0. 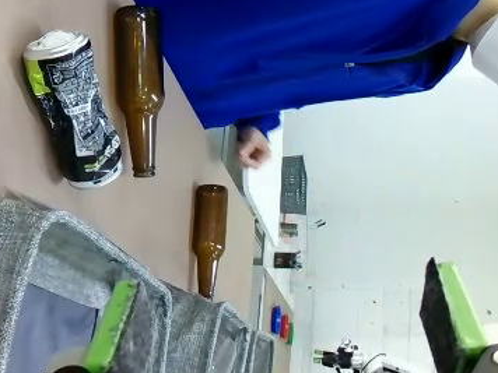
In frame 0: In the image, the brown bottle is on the left.
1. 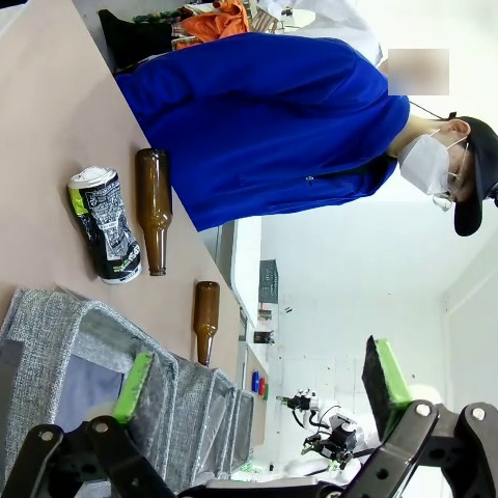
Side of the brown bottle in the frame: left.
